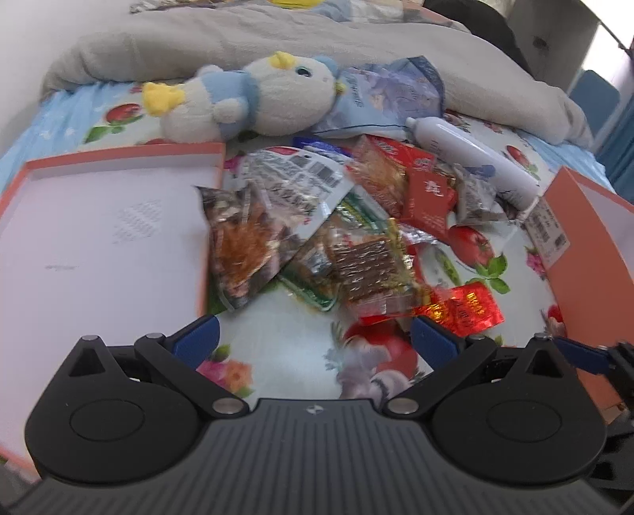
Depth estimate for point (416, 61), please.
Its depth is about 41.1 cm.

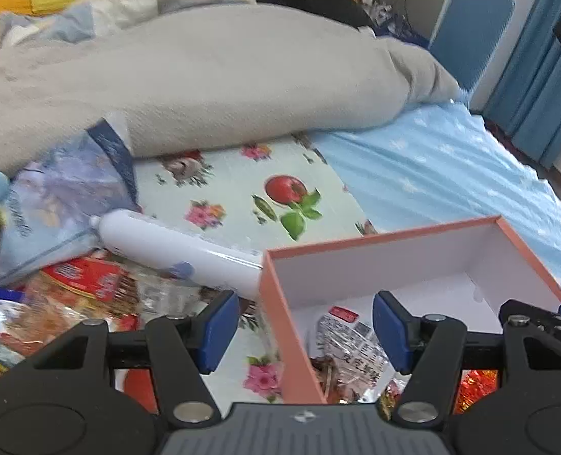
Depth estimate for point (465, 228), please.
Its depth is about 45.1 cm.

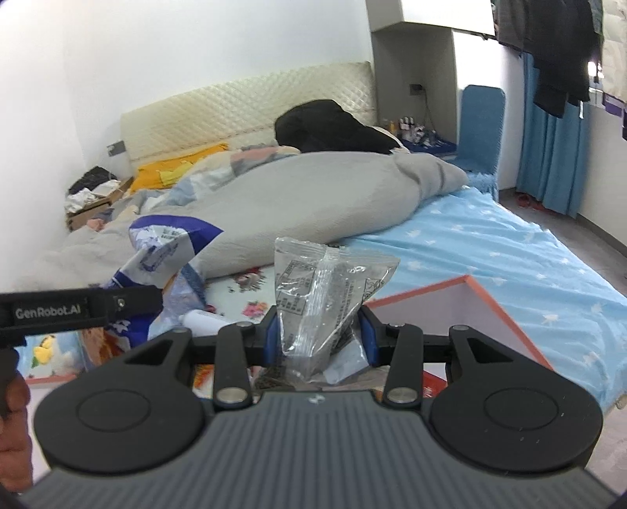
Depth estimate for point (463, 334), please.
Its depth is about 8.2 cm.

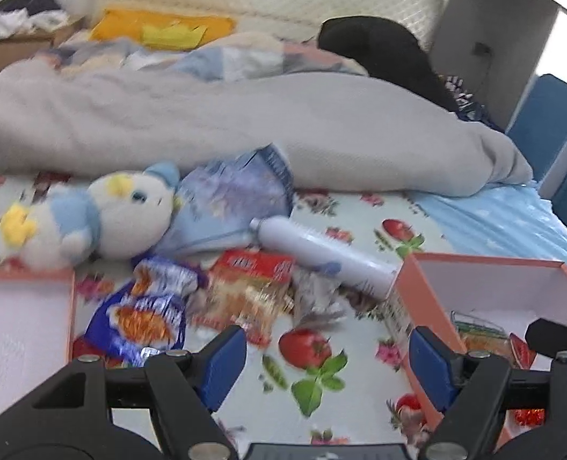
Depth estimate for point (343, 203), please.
Its depth is about 79.9 cm.

